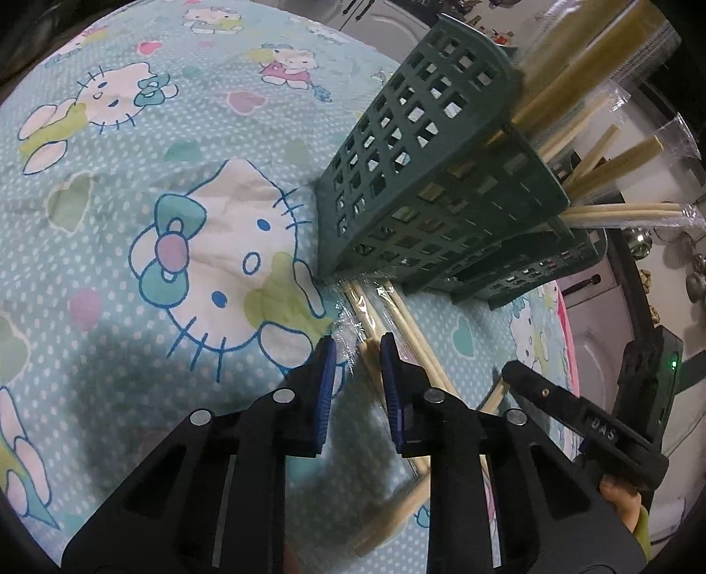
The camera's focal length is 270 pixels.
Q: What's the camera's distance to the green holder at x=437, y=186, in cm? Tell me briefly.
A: The z-distance from the camera to the green holder at x=437, y=186 is 8.2 cm.
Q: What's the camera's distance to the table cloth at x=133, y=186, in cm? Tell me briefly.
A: The z-distance from the camera to the table cloth at x=133, y=186 is 8.8 cm.
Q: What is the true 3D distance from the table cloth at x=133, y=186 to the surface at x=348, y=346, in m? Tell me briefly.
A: The straight-line distance between the table cloth at x=133, y=186 and the surface at x=348, y=346 is 0.127 m.
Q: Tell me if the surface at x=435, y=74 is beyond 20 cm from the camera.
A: Nope.
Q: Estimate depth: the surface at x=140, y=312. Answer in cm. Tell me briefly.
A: Measured from the camera, the surface at x=140, y=312 is 7.7 cm away.
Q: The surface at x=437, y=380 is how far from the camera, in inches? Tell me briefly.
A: Seen from the camera, the surface at x=437, y=380 lies at a depth of 5.5 in.
